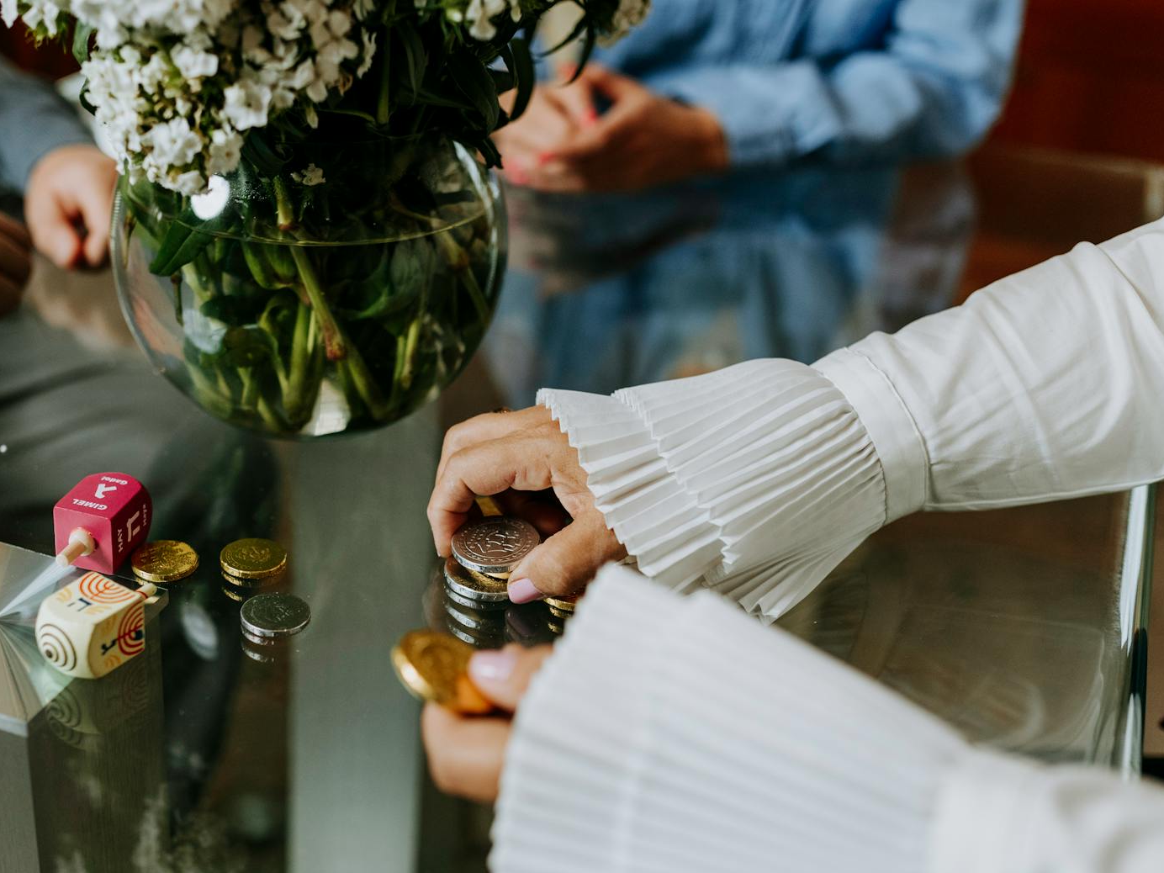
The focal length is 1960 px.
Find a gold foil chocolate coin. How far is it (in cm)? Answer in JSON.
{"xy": [438, 670], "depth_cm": 69.5}
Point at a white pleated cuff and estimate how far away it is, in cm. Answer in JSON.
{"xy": [709, 811], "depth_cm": 59.6}
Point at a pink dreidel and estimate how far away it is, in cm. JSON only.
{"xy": [102, 521], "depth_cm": 79.7}
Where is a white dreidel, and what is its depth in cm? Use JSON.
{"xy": [92, 625], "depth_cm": 72.8}
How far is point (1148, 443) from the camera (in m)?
0.803
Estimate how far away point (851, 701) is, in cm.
59.9
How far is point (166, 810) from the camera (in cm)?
70.3
